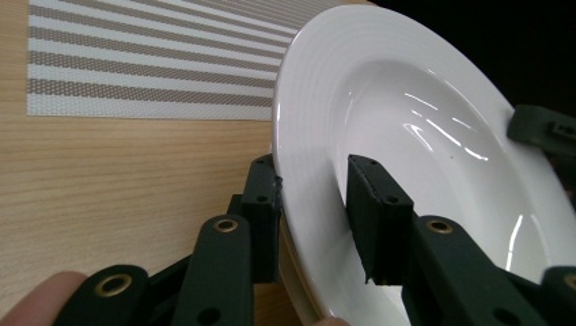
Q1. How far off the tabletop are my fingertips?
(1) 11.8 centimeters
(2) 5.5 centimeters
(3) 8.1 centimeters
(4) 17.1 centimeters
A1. (2)

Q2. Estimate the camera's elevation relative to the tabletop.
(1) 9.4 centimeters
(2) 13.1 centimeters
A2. (2)

